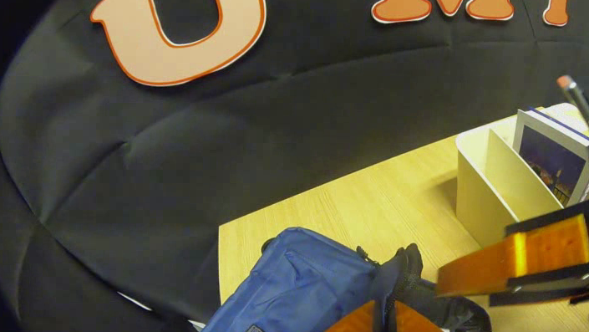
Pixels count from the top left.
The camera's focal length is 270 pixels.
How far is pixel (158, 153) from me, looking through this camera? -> 51.2 cm
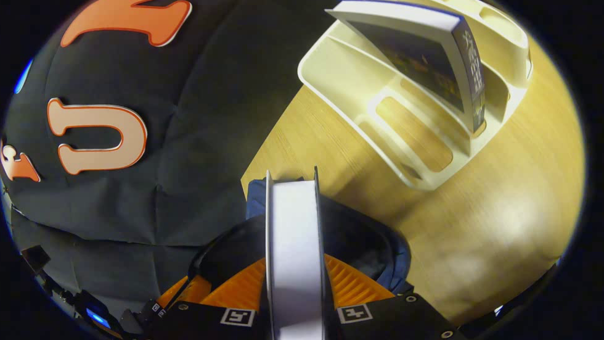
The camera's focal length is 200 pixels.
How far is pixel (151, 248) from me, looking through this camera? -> 53.1 cm
